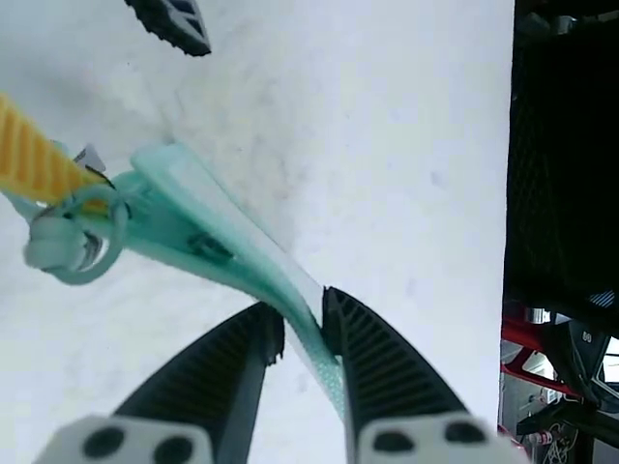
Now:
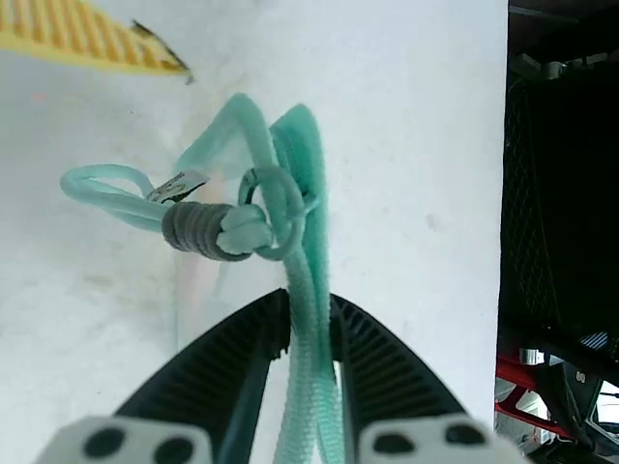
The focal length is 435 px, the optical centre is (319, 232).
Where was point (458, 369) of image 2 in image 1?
[429, 338]
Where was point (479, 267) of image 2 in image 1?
[444, 241]
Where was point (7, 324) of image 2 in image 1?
out of view
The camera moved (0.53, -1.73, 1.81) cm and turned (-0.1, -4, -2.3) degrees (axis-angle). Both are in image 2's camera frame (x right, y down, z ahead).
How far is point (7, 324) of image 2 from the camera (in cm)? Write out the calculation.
In image 1: out of view, so can't triangulate
Depth ≈ 23.6 cm
